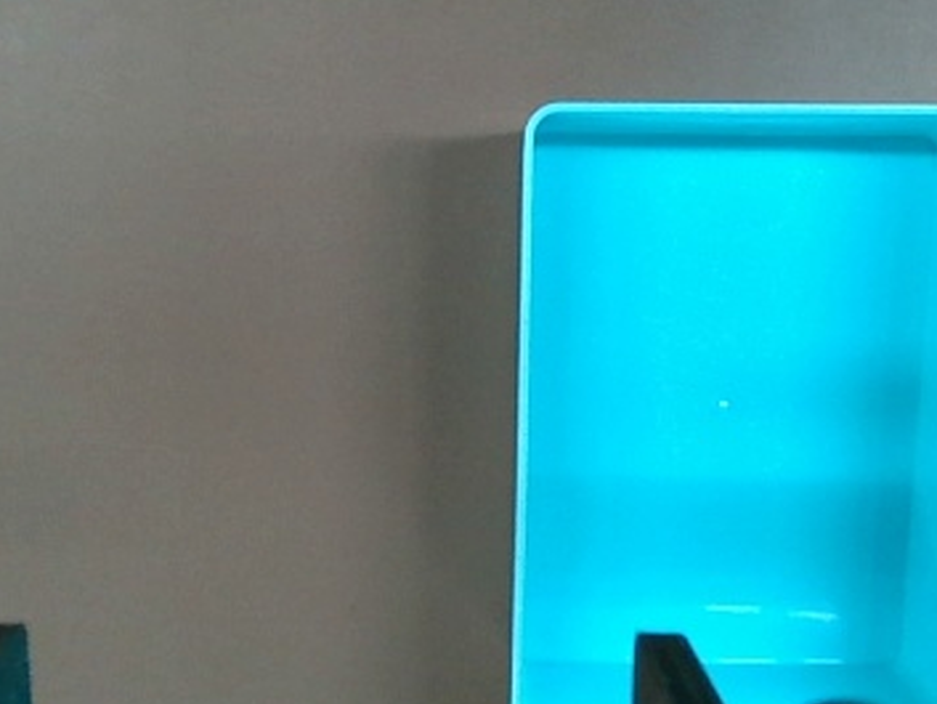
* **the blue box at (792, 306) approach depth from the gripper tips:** 15 inches
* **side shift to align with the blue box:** right 9 inches
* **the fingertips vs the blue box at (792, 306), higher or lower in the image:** lower
